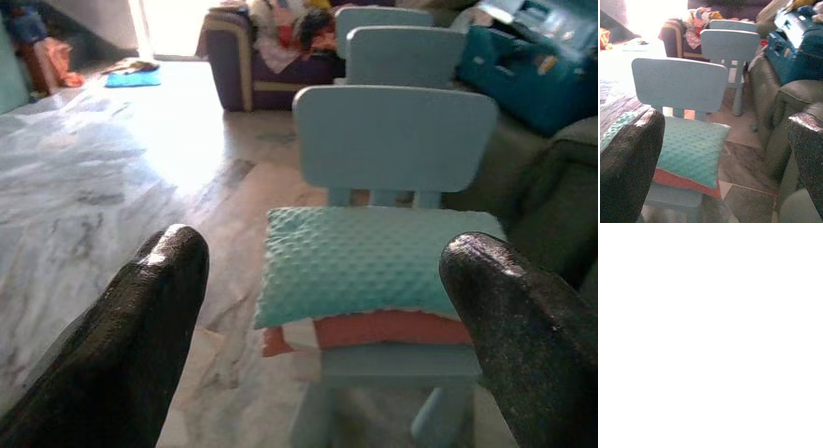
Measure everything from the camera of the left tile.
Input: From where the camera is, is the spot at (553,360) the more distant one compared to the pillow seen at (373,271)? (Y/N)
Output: N
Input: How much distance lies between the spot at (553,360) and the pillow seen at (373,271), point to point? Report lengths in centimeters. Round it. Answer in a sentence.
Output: The segment joining the spot at (553,360) and the pillow seen at (373,271) has a length of 51 cm.
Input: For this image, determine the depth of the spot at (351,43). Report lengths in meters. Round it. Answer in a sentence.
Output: Measured from the camera, the spot at (351,43) is 1.11 m away.
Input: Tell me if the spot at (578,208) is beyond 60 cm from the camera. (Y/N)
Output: Y
